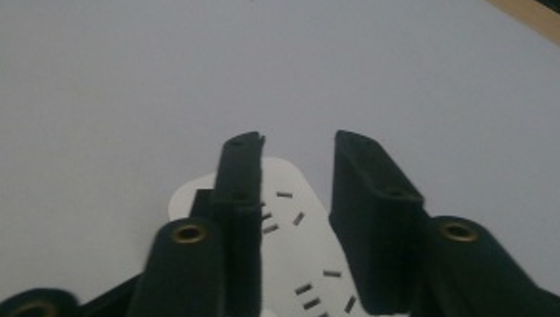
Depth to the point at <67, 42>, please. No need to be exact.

approx. 0.28 metres

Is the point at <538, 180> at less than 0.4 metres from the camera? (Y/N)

Y

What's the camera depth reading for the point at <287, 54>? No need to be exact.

approx. 0.31 metres

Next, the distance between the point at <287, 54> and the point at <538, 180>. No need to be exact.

approx. 0.19 metres

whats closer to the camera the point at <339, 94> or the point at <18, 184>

the point at <18, 184>

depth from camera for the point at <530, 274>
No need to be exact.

approx. 0.23 metres

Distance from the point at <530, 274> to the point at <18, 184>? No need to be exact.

approx. 0.27 metres

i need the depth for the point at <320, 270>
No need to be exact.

approx. 0.18 metres

